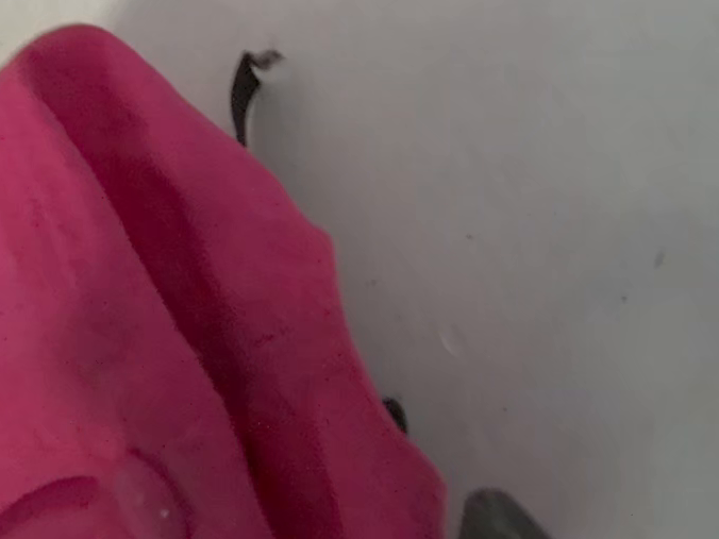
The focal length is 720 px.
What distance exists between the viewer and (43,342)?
4.50 inches

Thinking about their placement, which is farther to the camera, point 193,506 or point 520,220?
point 520,220

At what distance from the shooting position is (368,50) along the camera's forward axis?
168 mm

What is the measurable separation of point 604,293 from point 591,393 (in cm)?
1.7

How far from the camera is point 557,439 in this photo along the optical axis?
0.492ft

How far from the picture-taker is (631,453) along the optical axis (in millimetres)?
145

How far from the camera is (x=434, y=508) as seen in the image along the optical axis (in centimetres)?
11.5

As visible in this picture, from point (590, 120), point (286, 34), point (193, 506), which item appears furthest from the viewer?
point (286, 34)

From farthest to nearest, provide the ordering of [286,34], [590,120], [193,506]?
[286,34] → [590,120] → [193,506]

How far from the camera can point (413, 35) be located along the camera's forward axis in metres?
0.164

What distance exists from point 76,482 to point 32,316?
26mm

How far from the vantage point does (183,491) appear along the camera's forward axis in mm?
112

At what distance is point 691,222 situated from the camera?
142 mm

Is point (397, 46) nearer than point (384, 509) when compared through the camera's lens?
No

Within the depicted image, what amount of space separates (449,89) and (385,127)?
1.6 centimetres

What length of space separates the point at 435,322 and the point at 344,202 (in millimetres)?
32

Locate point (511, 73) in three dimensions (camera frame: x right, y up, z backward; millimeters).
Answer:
(30, 39, -155)

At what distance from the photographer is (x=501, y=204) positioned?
0.155 meters

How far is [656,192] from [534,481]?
0.178 ft

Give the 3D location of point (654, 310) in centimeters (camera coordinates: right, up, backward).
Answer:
(5.0, -0.5, -14.4)

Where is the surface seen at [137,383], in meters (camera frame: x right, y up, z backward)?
(-0.035, -0.016, -0.113)

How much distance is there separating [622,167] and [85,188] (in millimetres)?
99

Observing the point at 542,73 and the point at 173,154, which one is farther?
the point at 542,73
